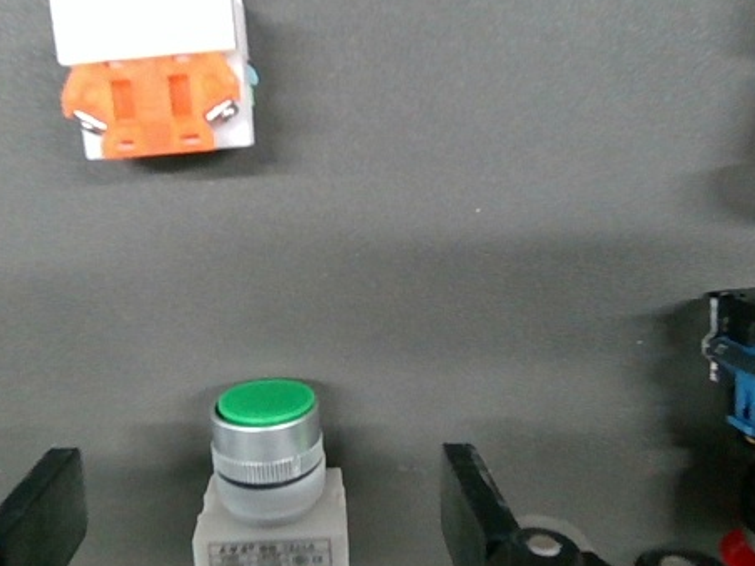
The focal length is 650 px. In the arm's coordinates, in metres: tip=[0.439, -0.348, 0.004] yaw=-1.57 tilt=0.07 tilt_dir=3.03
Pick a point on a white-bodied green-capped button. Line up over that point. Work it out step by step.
White-bodied green-capped button: pixel (269, 510)
Going straight down, the gripper lands at: (265, 492)
Gap right in the image ~ 0.002 m
Gap up in the image ~ 0.001 m
Image right, in the arm's axes = (cos(yaw), sin(yaw)) = (cos(-1.57), sin(-1.57)) = (0.001, -1.000)
Image up, in the arm's axes = (-sin(yaw), cos(yaw)) = (1.000, 0.001)
Move = gap right * image right + gap up * image up = 0.002 * (0.001, -1.000) + 0.001 * (1.000, 0.001) = (0.001, -0.002) m
New position = tip + move = (0.439, -0.348) + (0.001, -0.002) = (0.440, -0.350) m
Length of the move = sqrt(0.001**2 + (-0.002)**2) = 0.002 m
Lined up before moving (within 0.02 m)? 0.002 < 0.02, so yes
